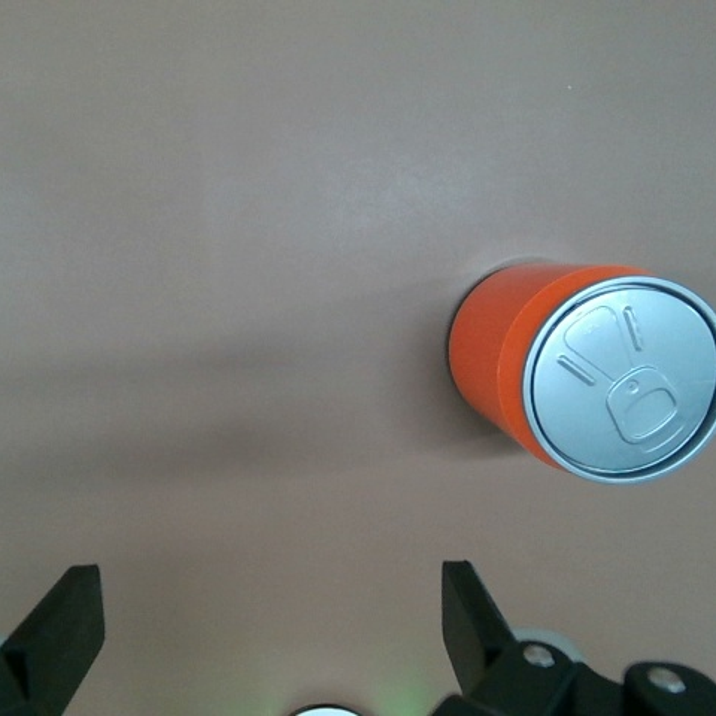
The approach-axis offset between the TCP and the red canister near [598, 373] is 283 mm.
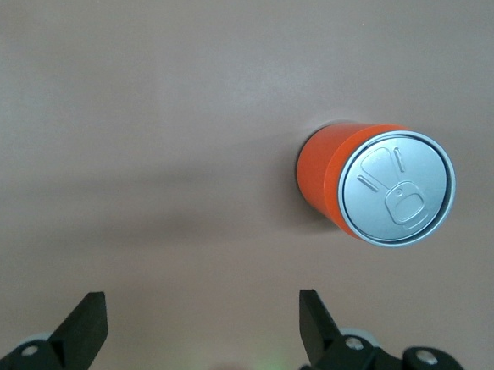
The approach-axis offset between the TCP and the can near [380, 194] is 288 mm.
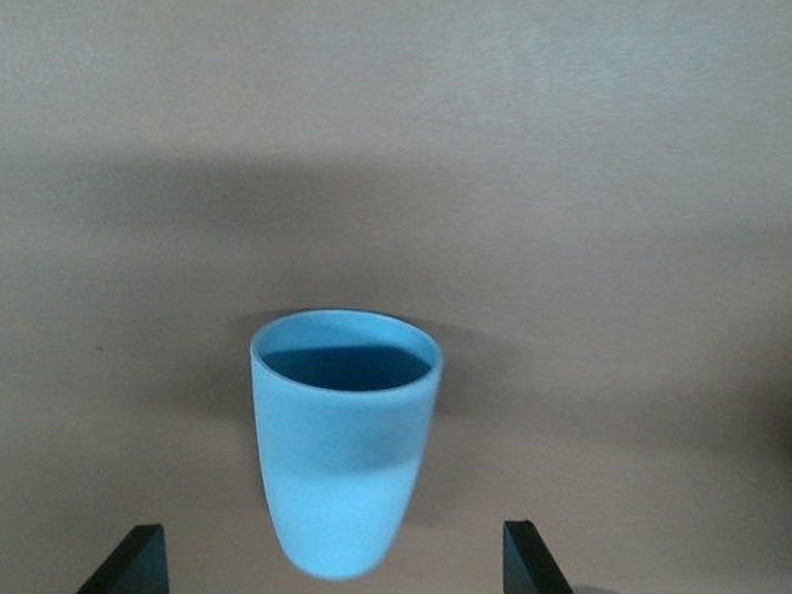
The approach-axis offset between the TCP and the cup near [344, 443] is 60 mm.
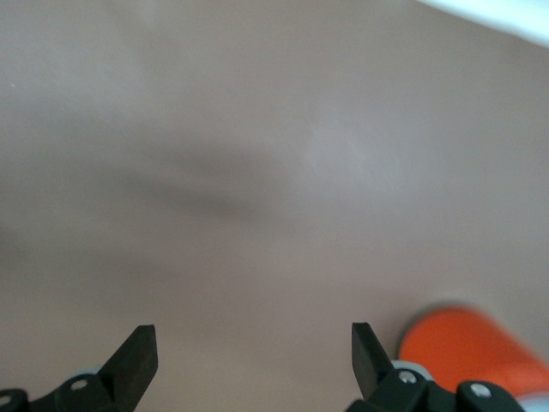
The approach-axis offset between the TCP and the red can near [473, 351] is 246 mm.
